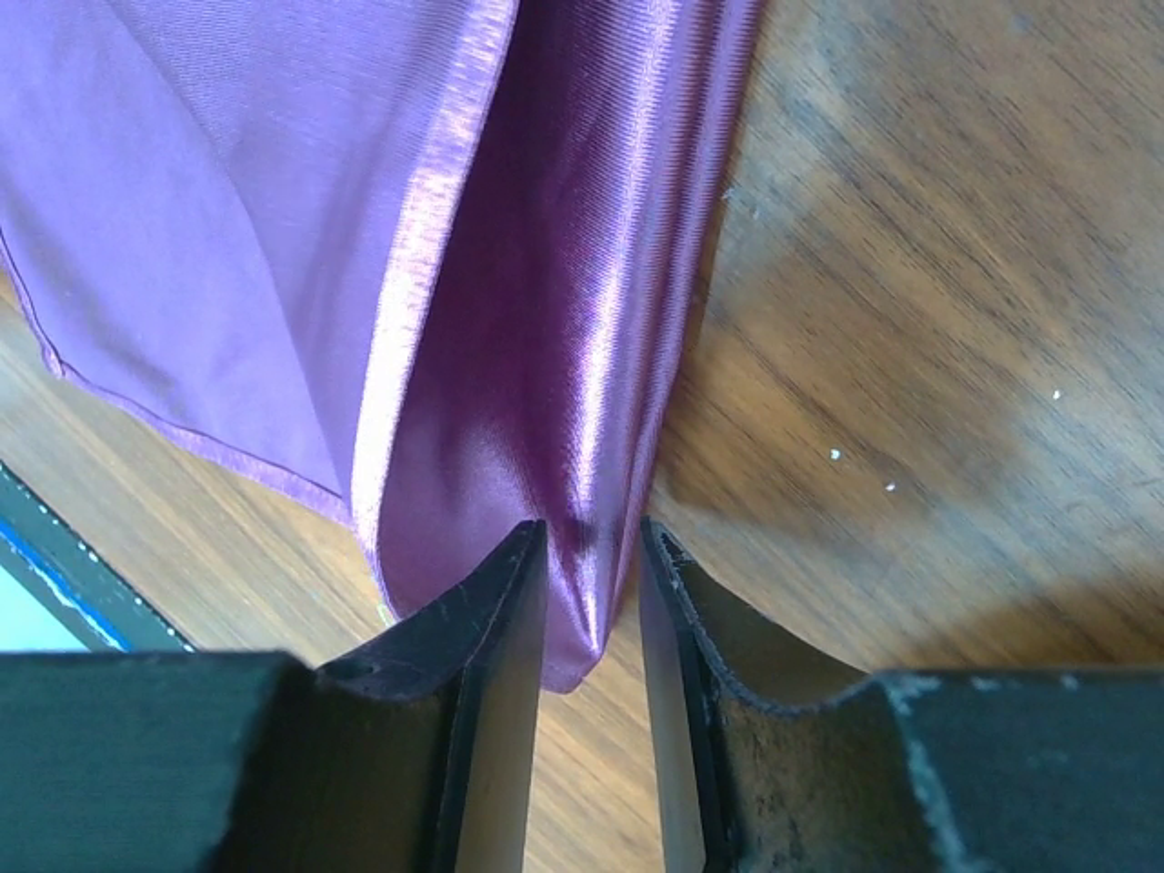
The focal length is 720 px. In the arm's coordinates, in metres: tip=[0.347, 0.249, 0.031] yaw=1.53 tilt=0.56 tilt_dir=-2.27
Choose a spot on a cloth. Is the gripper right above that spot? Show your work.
Cloth: pixel (370, 246)
Where the gripper would land: (608, 510)
Offset right in the image ≈ -0.059 m
Offset up in the image ≈ 0.050 m
Image right, in the arm's axes = (cos(yaw), sin(yaw)) = (cos(1.53), sin(1.53)) = (0.041, 0.999)
Image up, in the arm's axes = (-sin(yaw), cos(yaw)) = (-0.999, 0.041)
Move = offset right · image right + offset up · image up = -0.059 · (0.041, 0.999) + 0.050 · (-0.999, 0.041) = (-0.052, -0.057) m
Target = tip + move = (0.347, 0.249) + (-0.052, -0.057) = (0.295, 0.192) m
Length of the move = √((-0.052)² + (-0.057)²) = 0.077 m
Lined up (within 0.02 m)? 0.077 ≥ 0.02, so no
